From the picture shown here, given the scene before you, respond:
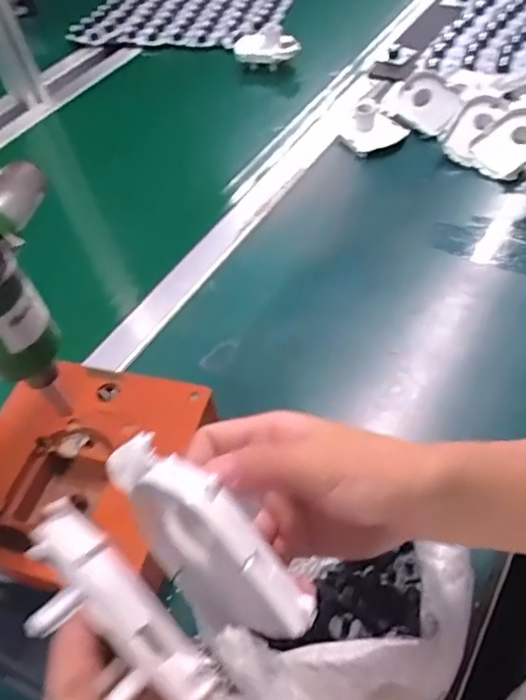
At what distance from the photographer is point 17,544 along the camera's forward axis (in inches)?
13.93

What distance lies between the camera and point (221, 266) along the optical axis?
57.8 cm

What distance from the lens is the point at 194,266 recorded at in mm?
644

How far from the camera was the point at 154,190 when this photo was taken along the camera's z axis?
3.220ft

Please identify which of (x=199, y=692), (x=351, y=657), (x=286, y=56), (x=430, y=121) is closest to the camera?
(x=199, y=692)

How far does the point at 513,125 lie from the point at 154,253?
2.197 ft

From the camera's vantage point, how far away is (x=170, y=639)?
0.176m

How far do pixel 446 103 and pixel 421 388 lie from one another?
0.385 meters

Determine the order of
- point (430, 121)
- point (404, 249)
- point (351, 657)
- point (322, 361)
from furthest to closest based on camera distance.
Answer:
point (430, 121)
point (404, 249)
point (322, 361)
point (351, 657)

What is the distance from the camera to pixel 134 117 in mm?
925

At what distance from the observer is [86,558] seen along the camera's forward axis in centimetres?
17.9

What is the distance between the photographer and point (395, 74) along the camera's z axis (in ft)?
2.497

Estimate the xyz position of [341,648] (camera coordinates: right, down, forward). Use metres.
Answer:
(0.046, 0.175, 0.324)

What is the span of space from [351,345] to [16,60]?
2.146 ft

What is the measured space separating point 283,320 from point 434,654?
30.1cm

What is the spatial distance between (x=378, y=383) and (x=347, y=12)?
3.470ft

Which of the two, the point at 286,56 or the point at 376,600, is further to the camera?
the point at 286,56

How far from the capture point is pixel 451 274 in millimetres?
537

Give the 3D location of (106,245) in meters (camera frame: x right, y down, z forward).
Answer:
(-0.298, -0.199, 1.055)

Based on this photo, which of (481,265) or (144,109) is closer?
(481,265)

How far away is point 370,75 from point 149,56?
1.202 feet

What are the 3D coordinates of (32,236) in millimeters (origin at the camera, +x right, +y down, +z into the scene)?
(-427, -210, 1026)

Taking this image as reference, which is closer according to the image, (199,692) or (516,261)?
(199,692)
